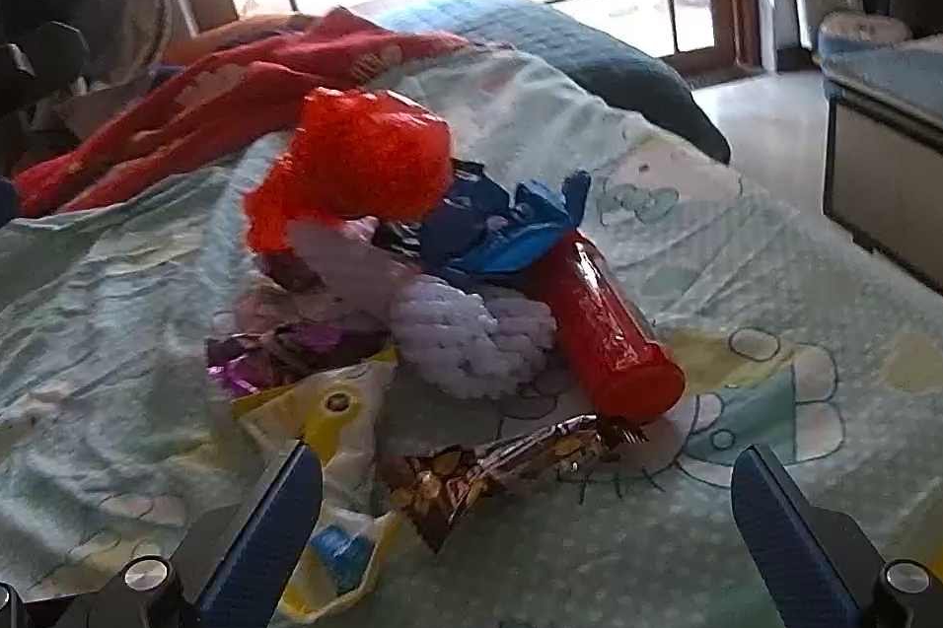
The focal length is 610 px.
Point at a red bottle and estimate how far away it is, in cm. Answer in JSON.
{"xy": [632, 379], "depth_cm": 19.9}
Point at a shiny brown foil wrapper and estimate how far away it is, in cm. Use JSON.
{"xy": [441, 485], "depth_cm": 17.1}
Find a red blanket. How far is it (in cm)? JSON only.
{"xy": [227, 99], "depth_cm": 52.6}
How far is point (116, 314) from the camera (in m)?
0.34
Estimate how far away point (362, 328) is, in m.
0.25
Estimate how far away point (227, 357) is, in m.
0.24
